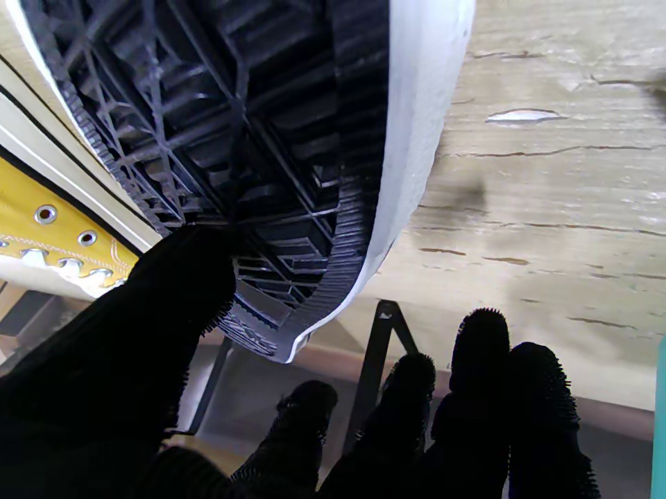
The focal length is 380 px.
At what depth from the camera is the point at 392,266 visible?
0.735ft

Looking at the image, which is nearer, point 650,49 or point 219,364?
point 650,49

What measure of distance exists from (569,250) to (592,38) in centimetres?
9.9

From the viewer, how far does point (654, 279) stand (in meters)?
0.160

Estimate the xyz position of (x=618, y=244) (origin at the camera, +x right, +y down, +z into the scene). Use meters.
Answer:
(0.113, -0.002, 0.146)

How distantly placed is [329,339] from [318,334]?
18mm

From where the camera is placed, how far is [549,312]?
220 mm

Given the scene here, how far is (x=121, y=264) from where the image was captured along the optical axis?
0.725 feet

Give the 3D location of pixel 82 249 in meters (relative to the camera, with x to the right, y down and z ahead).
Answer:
(-0.128, 0.000, 0.198)

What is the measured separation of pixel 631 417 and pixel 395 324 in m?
0.277

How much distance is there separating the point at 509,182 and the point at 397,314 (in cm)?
16.9

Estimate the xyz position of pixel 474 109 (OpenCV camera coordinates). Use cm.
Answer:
(4.1, -4.0, 11.0)

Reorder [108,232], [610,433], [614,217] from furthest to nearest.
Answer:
[610,433]
[108,232]
[614,217]

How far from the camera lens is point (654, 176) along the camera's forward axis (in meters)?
0.112

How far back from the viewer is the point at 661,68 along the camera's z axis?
85 millimetres

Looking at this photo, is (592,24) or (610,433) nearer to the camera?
(592,24)

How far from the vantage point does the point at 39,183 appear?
16.6 cm

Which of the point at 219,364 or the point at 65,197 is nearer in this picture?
the point at 65,197

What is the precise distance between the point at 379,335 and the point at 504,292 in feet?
0.294

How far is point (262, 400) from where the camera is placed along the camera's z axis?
20.53 inches

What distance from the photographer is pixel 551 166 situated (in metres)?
0.121

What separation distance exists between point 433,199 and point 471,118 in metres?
0.045

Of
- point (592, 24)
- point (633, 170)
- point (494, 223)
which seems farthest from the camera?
point (494, 223)
